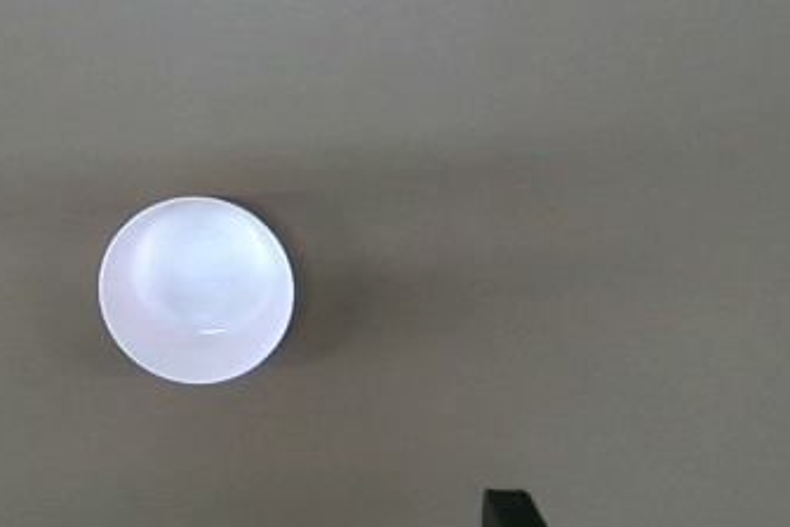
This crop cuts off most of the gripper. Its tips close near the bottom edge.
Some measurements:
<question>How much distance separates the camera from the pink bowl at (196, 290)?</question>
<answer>Approximately 602 mm</answer>
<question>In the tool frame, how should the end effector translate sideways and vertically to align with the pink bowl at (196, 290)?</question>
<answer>Left: 43 mm and down: 61 mm</answer>
